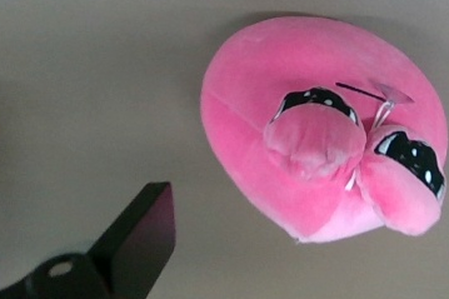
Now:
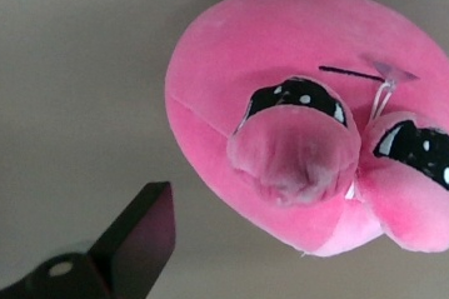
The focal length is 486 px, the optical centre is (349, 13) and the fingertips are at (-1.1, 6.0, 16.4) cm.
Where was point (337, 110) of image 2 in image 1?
[351, 114]
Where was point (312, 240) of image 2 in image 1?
[311, 224]
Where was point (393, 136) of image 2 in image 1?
[390, 141]
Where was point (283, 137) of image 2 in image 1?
[311, 125]
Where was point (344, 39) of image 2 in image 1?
[357, 64]
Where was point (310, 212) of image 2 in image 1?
[315, 197]
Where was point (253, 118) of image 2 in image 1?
[288, 111]
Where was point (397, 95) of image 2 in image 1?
[394, 113]
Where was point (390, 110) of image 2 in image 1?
[389, 123]
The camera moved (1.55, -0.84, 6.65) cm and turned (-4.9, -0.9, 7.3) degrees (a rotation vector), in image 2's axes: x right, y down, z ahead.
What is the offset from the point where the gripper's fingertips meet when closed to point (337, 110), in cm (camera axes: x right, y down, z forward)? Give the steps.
Match in image 1: (351, 114)
Lens distortion: small
Without the rotation = (351, 114) rotated by (4.9, 0.9, -7.3) degrees = (369, 70)
Parallax in y = 70 - 110 = -40 px
Pixels from centre = 70 - 13 = 57 px
Depth = (focal length × move down - pixels from centre × move ahead) / parallax = (486 × (-0.84) - 57 × 6.65) / (-40) = (-408.24 - 379.05) / (-40) = -787.29 / (-40) = 19.7 cm
Right of the camera = (x - centre x) × depth / focal length = (337 - 349) × 19.7 / 486 = -0.5 cm
Down from the camera = (y - centre y) × depth / focal length = (110 - 13) × 19.7 / 486 = 3.9 cm
Offset = (right, down, depth) - fingertips = (-0.5, 3.9, 19.7) - (-1.1, 6.0, 16.4) = (0.6, -2.1, 3.3) cm
Between the fingers? no
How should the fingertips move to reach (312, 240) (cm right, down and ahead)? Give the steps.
Match in image 1: (311, 224)
Lens distortion: small
Without the rotation = (311, 224) rotated by (4.9, 0.9, -7.3) degrees = (343, 179)
Parallax in y = 179 - 240 = -61 px
Pixels from centre = 179 - 13 = 166 px
Depth = (focal length × move down - pixels from centre × move ahead) / parallax = (486 × (-0.84) - 166 × 6.65) / (-61) = (-408.24 - 1103.9) / (-61) = -1512.14 / (-61) = 24.8 cm
Right of the camera = (x - centre x) × depth / focal length = (312 - 349) × 24.8 / 486 = -1.9 cm
Down from the camera = (y - centre y) × depth / focal length = (240 - 13) × 24.8 / 486 = 11.6 cm
Offset = (right, down, depth) - fingertips = (-1.9, 11.6, 24.8) - (-1.1, 6.0, 16.4) = (-0.8, 5.6, 8.4) cm
Between the fingers? no
